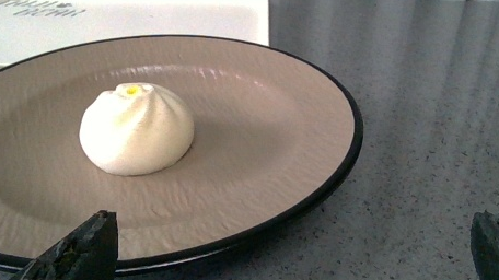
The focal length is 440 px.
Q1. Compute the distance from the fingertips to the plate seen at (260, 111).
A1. About 17.5 centimeters.

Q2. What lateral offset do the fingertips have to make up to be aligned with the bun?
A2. 6.3 centimeters left to line up with the bun.

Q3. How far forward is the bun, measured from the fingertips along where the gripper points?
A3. Around 10.6 centimeters to go.

